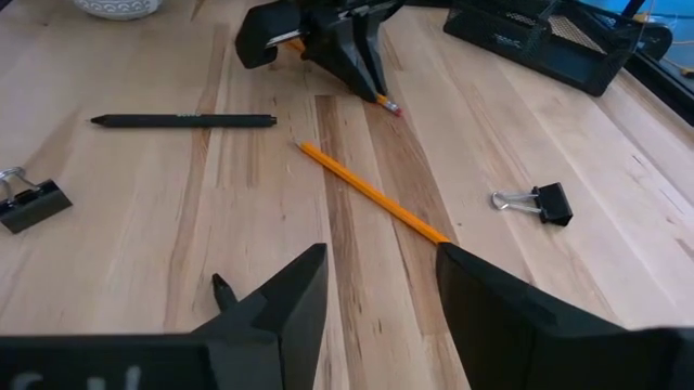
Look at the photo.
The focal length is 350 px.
I'm aiming for the binder clip at [39, 202]: left or right from here? left
gripper to the black pen at [114, 119]: go left or go right? left
Along the gripper frame's vertical axis, how far is the black pen at [114, 119] from where the gripper points? Use centimetres. 1.6 up
Find the left/right offset of the pencil at [309, 150] relative to the tips of the gripper. Use centimetres. 4.5 to the left
What is the depth value of the pencil at [309, 150]? Use centimetres. Just the number. 27.6
